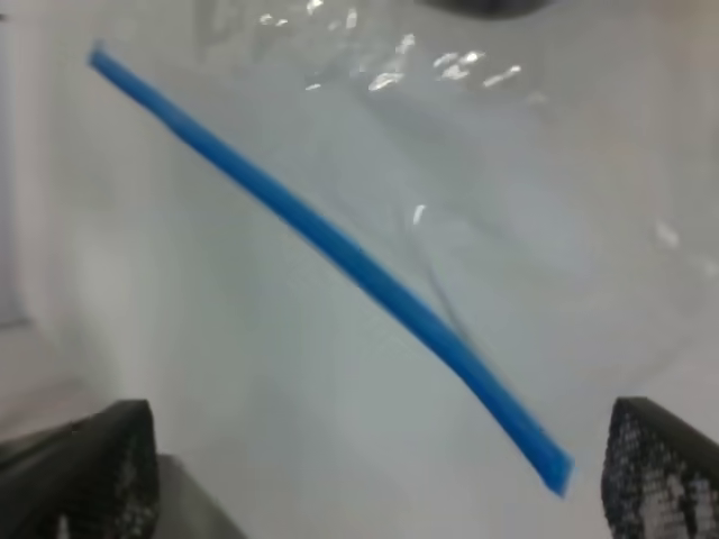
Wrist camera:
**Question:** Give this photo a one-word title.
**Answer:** Strip

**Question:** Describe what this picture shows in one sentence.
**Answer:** A blurry close-up shows a narrow blue strip running diagonally across shiny, translucent plastic over a pale background, with dark textured gripper fingers at the bottom corners.

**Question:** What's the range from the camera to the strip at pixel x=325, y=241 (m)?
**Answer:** 0.351 m

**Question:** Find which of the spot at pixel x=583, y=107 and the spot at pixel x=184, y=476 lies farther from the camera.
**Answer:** The spot at pixel x=184, y=476

